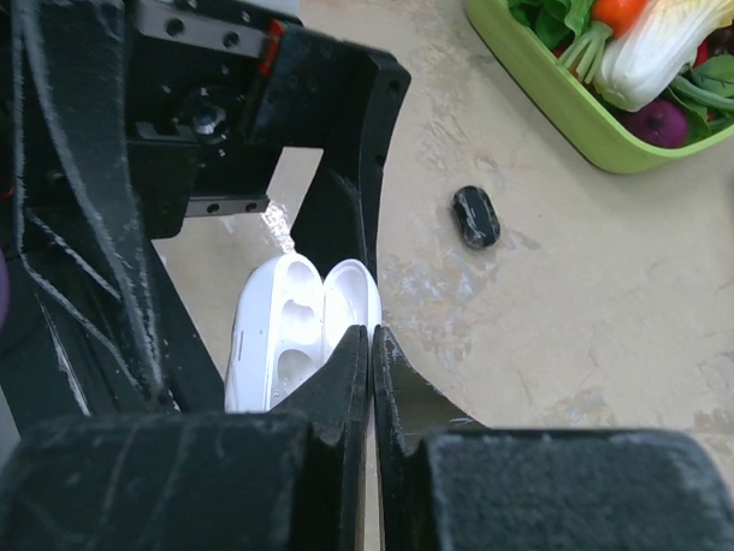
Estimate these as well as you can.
- If I'm looking through this camera, how far away is the surface at (x=190, y=152), in cm? Digits only.
= 18
- Tell me the distance from the viewpoint to the surface at (x=80, y=229). (in cm) Digits only.
= 16
- How far away does the surface at (x=724, y=525) sit from the point where this was shot, in cm? Digits only.
= 3
- Let me check the distance from the surface at (x=4, y=164) to the surface at (x=190, y=152). (in cm) Digits only.
= 34
- From the camera's point of view, which is nearer: the surface at (x=443, y=119) or the surface at (x=53, y=36)?
= surface at (x=53, y=36)
